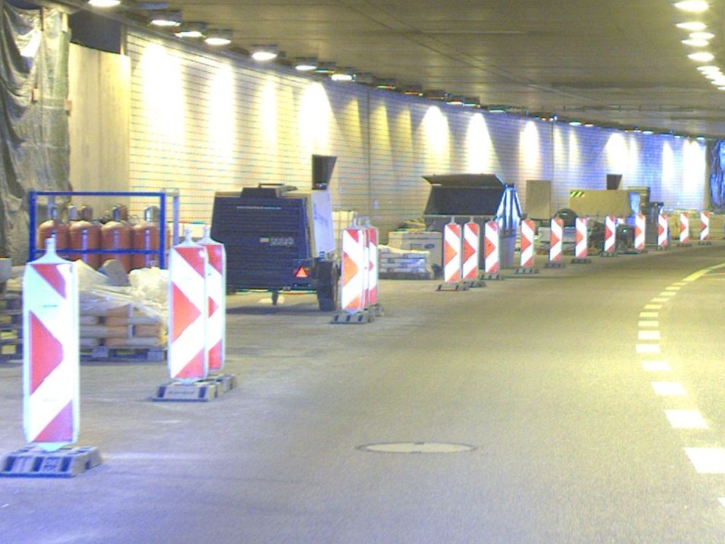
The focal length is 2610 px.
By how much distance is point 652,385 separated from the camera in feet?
70.9

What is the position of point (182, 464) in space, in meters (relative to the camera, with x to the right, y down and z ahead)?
(-1.05, 1.11, 15.29)

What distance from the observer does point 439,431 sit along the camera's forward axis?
1739 cm

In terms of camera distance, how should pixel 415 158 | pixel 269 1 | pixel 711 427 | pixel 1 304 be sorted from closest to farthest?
pixel 711 427 → pixel 1 304 → pixel 269 1 → pixel 415 158

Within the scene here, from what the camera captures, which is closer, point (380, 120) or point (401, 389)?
point (401, 389)

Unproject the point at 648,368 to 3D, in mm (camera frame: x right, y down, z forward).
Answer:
(2638, 882, 24009)

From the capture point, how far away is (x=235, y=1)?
38.6m

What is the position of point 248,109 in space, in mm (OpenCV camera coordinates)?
(-2122, -3027, 49059)

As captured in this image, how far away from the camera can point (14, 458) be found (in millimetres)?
15357

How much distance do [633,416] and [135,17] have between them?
2351cm

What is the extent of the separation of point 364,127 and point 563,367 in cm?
3699

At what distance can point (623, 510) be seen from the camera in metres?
13.0

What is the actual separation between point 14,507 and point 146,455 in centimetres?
235

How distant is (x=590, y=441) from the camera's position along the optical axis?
16.8 metres

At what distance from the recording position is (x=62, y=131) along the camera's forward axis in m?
35.6

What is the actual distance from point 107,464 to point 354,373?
8526mm

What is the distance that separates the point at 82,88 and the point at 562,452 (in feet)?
71.5

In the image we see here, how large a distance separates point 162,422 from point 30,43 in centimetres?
1673

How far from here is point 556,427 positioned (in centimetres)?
1775

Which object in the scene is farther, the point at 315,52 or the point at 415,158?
the point at 415,158

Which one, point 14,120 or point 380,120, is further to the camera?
point 380,120

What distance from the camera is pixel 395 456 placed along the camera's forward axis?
51.5 ft

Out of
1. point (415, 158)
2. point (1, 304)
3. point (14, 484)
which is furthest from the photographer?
point (415, 158)
